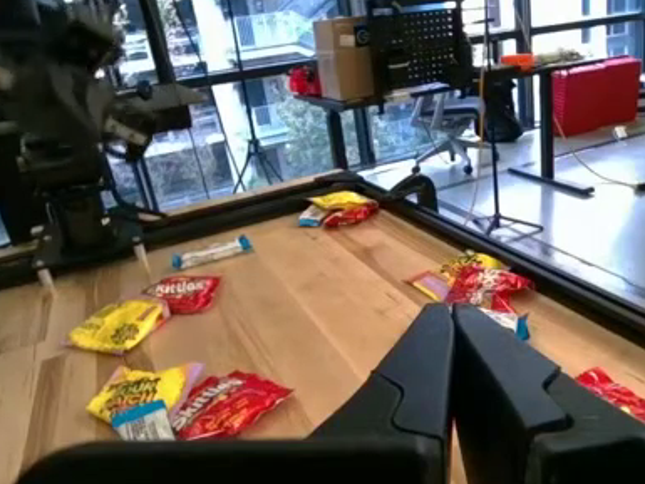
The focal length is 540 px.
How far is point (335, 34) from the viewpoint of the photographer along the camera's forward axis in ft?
7.66

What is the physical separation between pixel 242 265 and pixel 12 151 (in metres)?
0.67

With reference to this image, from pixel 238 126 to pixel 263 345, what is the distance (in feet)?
11.15

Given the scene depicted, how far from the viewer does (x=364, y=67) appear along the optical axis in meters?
2.39

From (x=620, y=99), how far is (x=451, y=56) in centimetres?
223.9

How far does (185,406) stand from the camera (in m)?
0.40

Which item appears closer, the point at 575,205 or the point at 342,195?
the point at 342,195

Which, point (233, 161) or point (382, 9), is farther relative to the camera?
point (233, 161)

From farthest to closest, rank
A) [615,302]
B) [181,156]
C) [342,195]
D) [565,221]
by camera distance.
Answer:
[181,156], [565,221], [342,195], [615,302]

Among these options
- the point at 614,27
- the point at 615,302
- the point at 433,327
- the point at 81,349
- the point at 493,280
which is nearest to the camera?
the point at 433,327

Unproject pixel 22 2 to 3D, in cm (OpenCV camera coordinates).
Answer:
(-26.1, -21.2, 51.7)

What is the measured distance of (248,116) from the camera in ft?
12.17

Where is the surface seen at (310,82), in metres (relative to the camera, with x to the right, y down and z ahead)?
(-0.051, -0.817, 2.814)

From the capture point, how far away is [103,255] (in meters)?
0.71

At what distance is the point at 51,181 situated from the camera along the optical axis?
674mm

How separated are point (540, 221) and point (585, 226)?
244 mm

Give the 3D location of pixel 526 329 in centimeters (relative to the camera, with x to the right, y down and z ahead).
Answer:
(15.6, 6.7, 39.9)

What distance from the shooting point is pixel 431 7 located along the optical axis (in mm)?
2310

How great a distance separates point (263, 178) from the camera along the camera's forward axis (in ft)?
12.58

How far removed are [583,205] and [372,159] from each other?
1557 mm

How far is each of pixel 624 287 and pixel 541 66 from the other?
4.137 feet

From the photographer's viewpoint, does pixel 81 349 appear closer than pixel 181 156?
Yes

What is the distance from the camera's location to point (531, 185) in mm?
3369
